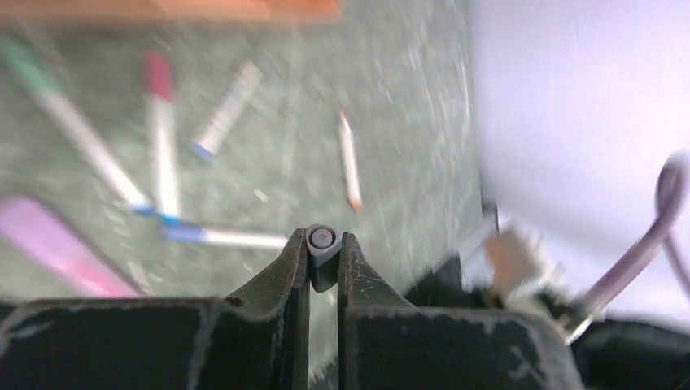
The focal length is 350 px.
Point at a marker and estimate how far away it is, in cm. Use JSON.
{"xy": [159, 80], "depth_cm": 25.3}
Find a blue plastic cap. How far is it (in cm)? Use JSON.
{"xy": [202, 152], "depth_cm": 28.4}
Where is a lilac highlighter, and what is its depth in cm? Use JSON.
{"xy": [32, 227], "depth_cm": 19.9}
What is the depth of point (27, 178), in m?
0.209
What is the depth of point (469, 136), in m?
0.634
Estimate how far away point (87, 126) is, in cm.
22.6
